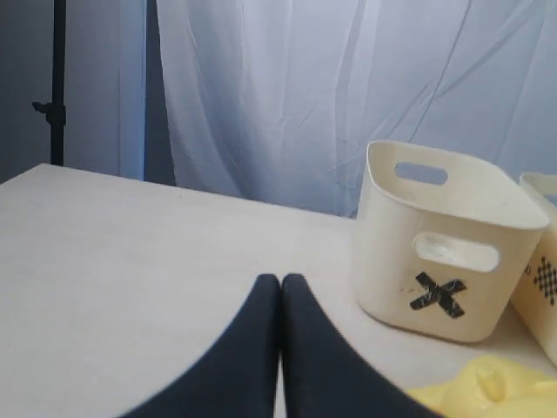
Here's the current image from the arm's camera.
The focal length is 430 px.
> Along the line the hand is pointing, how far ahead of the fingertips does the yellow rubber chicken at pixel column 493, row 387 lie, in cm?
14.0
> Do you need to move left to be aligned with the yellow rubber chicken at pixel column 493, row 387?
no
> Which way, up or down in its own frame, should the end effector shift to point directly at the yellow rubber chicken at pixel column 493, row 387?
down
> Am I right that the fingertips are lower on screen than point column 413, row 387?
no
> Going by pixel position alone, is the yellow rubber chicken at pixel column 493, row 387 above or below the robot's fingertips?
below
